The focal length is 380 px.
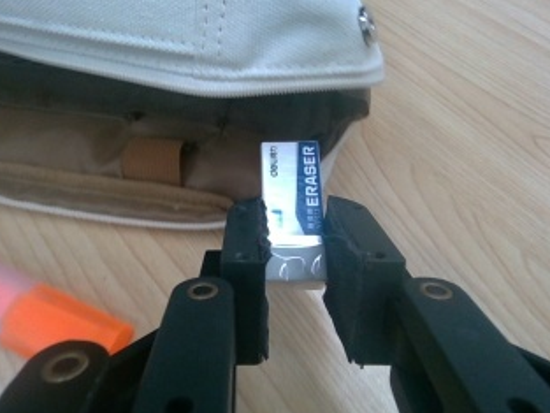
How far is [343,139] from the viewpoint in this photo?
150 mm

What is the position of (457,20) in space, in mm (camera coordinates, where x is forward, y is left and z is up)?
(208, -98, 101)

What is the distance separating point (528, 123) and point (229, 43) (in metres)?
0.147

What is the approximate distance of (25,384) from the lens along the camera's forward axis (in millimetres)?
51

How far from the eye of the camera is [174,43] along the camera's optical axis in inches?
4.06

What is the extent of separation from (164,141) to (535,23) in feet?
0.660

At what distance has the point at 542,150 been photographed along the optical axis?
0.169 meters

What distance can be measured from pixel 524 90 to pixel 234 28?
155 mm

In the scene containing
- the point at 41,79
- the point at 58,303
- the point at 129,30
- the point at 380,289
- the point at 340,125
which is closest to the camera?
the point at 380,289

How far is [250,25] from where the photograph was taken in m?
0.097

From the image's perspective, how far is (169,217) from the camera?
15.2 cm

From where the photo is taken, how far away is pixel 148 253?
0.154 metres

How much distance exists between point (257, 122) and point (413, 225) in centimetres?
7.8

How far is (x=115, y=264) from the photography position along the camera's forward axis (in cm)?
15.2

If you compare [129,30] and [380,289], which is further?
[129,30]

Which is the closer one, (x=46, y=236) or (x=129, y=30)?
(x=129, y=30)

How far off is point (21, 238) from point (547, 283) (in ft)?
0.688

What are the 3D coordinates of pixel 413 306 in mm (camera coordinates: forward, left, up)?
(66, -24, -17)

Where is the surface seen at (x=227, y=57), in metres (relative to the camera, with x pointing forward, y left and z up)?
(0.101, 0.013, 0.040)

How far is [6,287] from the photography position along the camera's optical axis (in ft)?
0.445

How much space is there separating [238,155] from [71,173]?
0.240ft

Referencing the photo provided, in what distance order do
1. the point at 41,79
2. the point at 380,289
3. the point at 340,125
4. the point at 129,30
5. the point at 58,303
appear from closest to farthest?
the point at 380,289 → the point at 129,30 → the point at 58,303 → the point at 340,125 → the point at 41,79

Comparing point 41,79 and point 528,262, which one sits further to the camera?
point 41,79
